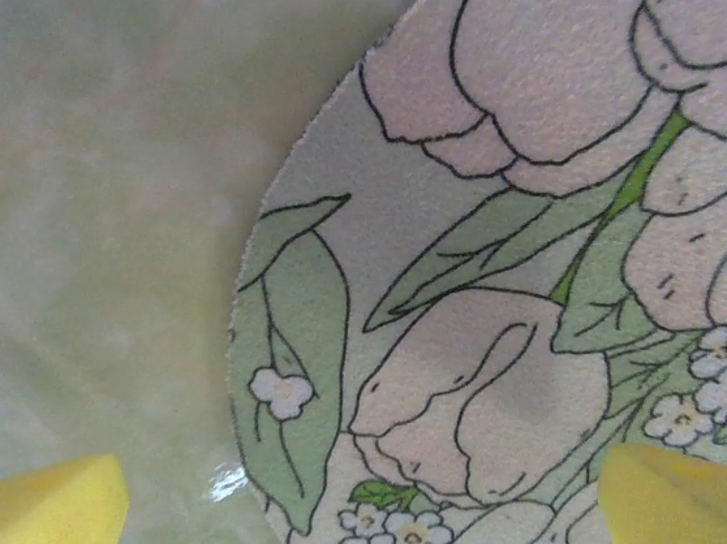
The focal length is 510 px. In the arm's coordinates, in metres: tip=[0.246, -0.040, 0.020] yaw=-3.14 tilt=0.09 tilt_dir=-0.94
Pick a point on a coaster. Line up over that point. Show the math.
Coaster: at (503, 275)
Going straight down, the gripper lands at: (364, 436)
Gap right in the picture ≈ 0.025 m
Gap up in the picture ≈ 0.035 m
Picture right, in the arm's axes = (cos(yaw), sin(yaw)) = (cos(-3.14), sin(-3.14)) = (-1.000, -0.002)
Picture up, in the arm's axes = (-sin(yaw), cos(yaw)) = (0.002, -1.000)
Move = gap right × picture right + gap up × picture up = 0.025 × (-1.000, -0.002) + 0.035 × (0.002, -1.000) = (-0.025, -0.035) m
Target = tip + move = (0.246, -0.040) + (-0.025, -0.035) = (0.221, -0.075) m
Length of the move = √((-0.025)² + (-0.035)²) = 0.043 m
Lined up before the move (within 0.02 m)? 0.043 ≥ 0.02, so no
